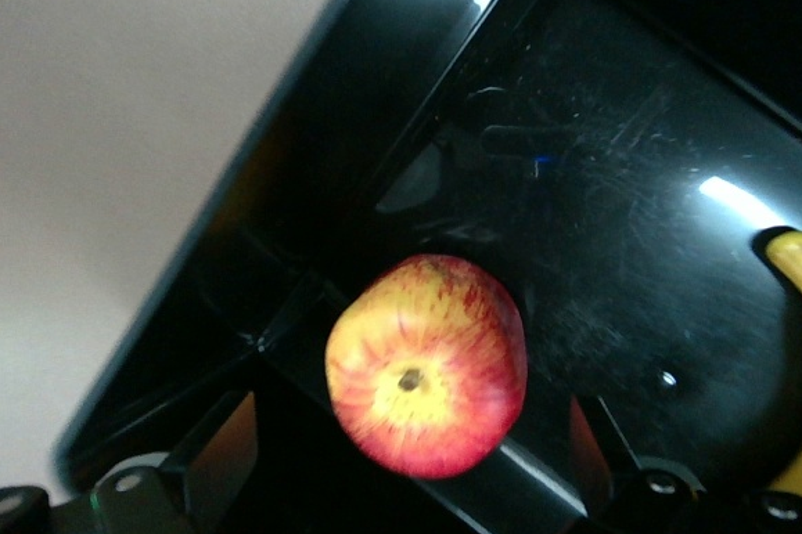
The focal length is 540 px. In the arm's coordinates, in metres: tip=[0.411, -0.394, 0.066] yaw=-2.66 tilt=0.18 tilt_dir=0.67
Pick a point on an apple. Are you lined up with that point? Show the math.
Apple: pixel (424, 356)
Where the gripper would land: (416, 418)
Offset right in the image ≈ 0.003 m
Offset up in the image ≈ 0.021 m
Image right, in the arm's axes = (cos(yaw), sin(yaw)) = (cos(-2.66), sin(-2.66)) = (-0.886, -0.463)
Image up, in the arm's axes = (-sin(yaw), cos(yaw)) = (0.463, -0.886)
Move = offset right · image right + offset up · image up = 0.003 · (-0.886, -0.463) + 0.021 · (0.463, -0.886) = (0.007, -0.020) m
Goal = tip + move = (0.411, -0.394) + (0.007, -0.020) = (0.418, -0.414) m
Distance to move = √(0.007² + (-0.020)²) = 0.021 m
Lined up (within 0.02 m)? 0.021 ≥ 0.02, so no
